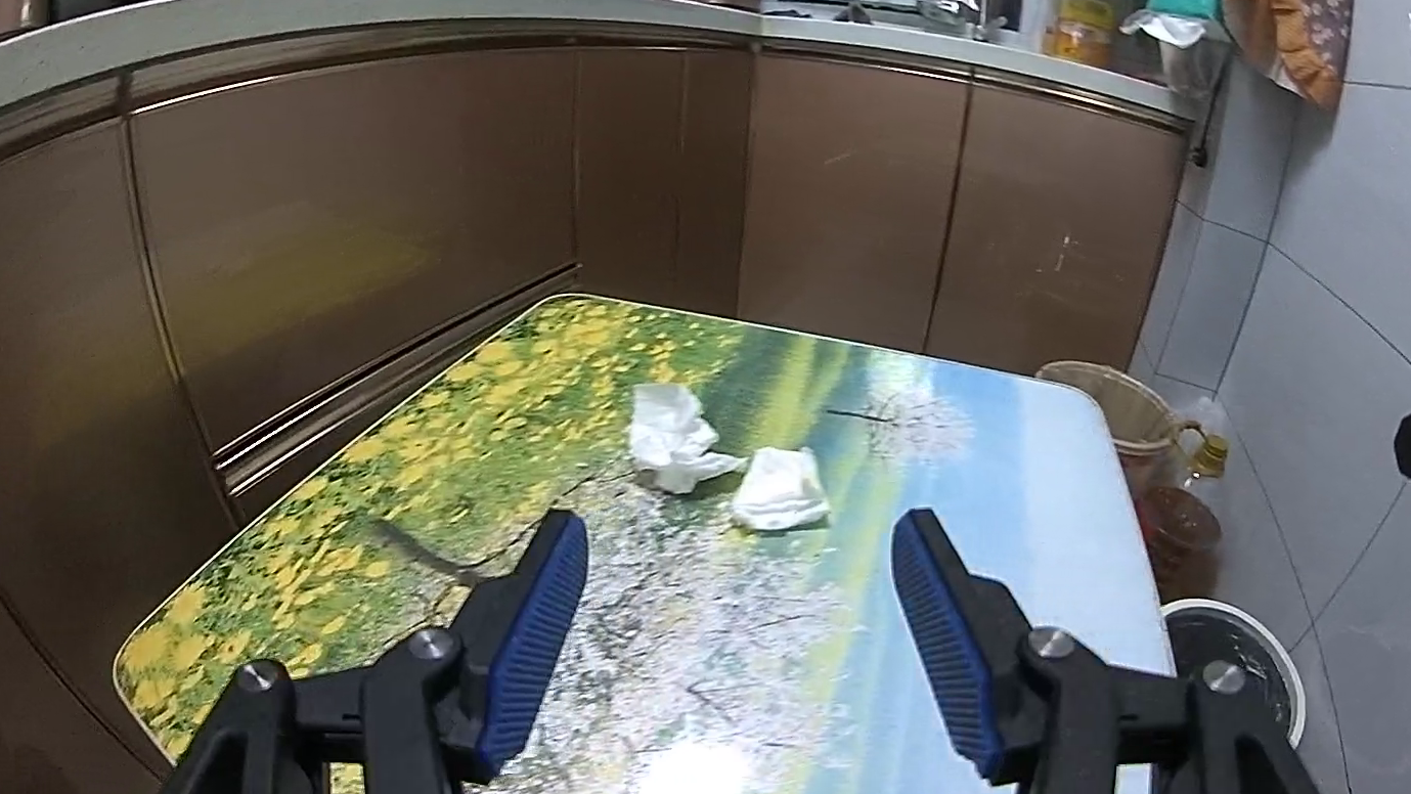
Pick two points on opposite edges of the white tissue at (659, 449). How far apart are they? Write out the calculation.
Physical size ~ 5.4 cm
Opposite edges: (636, 467), (702, 417)
Size in the image = sqrt((702 - 636)**2 + (467 - 417)**2) = 83 px
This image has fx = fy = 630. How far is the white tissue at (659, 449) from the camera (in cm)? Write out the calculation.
Depth = focal length * physical size / size in the image = 630 * 5.4 / 83 = 41.0 cm
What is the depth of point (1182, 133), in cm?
92.4
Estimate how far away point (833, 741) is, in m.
0.251
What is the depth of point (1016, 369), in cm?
126.6
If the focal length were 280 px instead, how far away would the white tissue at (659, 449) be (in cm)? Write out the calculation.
Depth = focal length * physical size / size in the image = 280 * 5.4 / 83 = 18.2 cm
